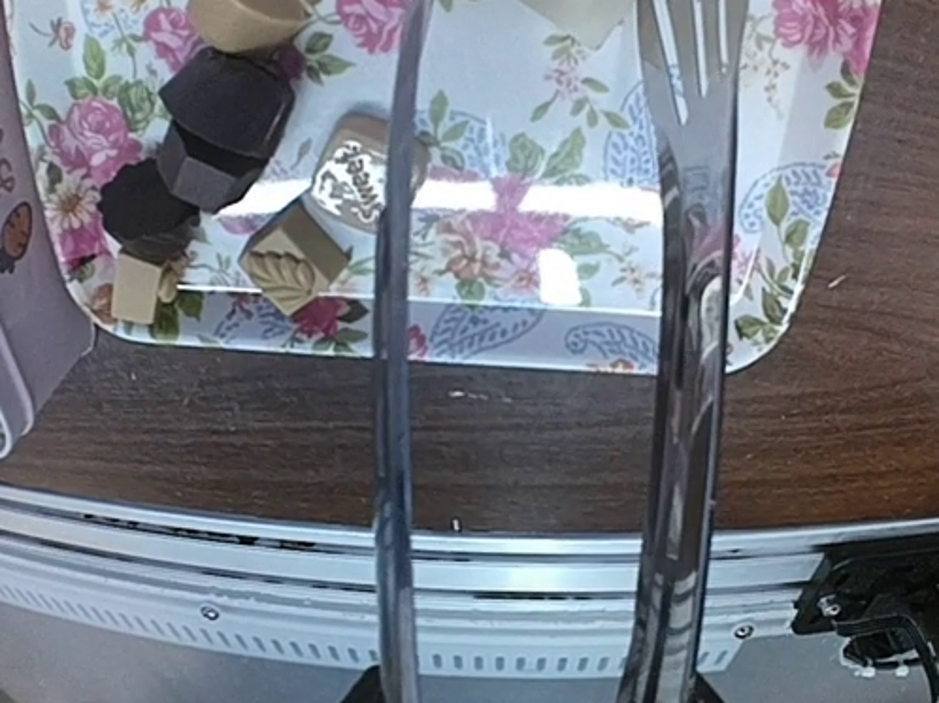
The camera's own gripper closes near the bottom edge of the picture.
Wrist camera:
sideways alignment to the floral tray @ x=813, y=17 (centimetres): 7 right
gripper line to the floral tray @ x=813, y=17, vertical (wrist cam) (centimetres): 11 up
